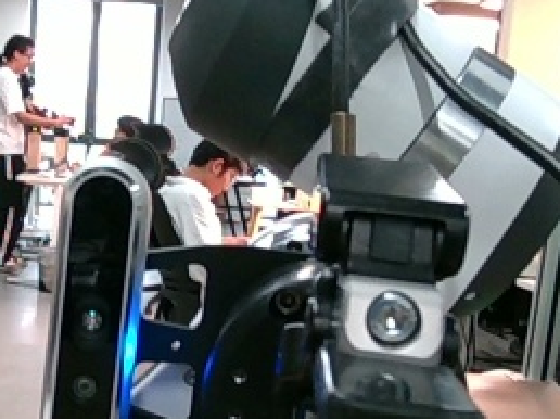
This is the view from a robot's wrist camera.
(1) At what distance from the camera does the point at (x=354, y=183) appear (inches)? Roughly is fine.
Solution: The point at (x=354, y=183) sits about 11 in away.
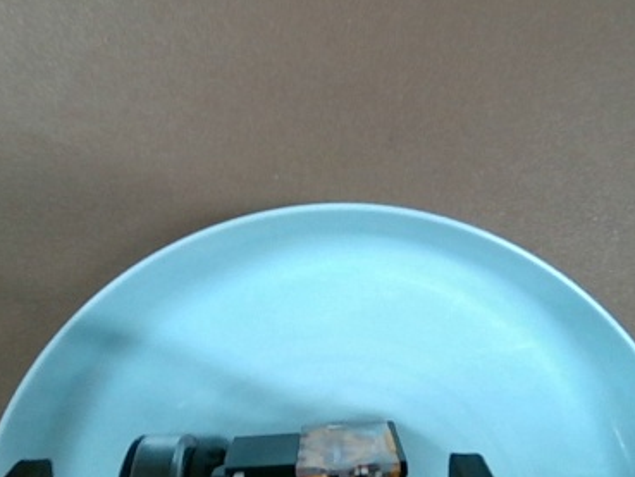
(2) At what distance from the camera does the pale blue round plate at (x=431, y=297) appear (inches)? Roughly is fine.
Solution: The pale blue round plate at (x=431, y=297) sits about 7 in away.
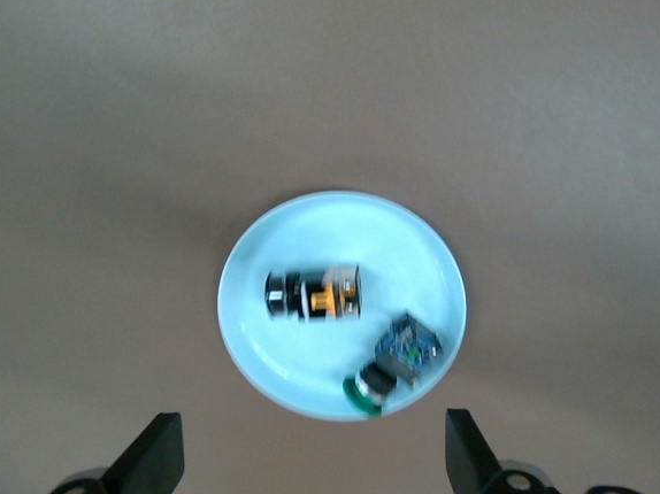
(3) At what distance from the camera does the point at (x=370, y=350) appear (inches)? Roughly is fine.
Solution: The point at (x=370, y=350) sits about 14 in away.
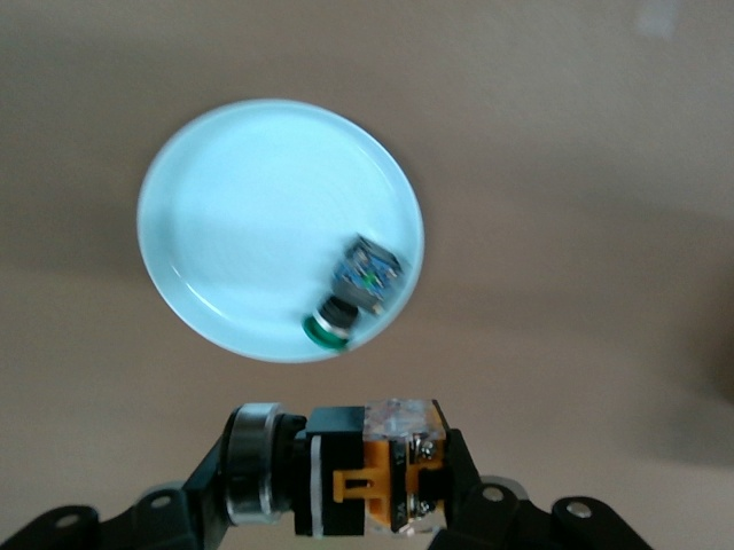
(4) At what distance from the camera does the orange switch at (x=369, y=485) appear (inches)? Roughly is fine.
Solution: The orange switch at (x=369, y=485) sits about 5 in away.
